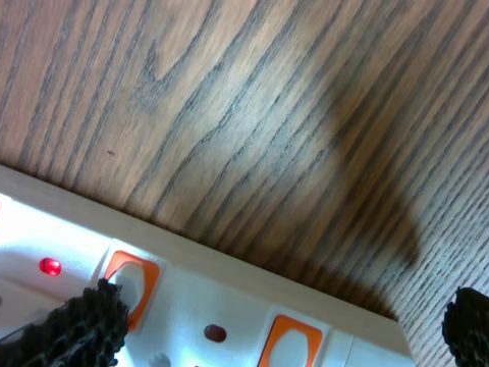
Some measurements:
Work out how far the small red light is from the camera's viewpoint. Around 10 cm
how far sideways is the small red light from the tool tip Left: 7 cm
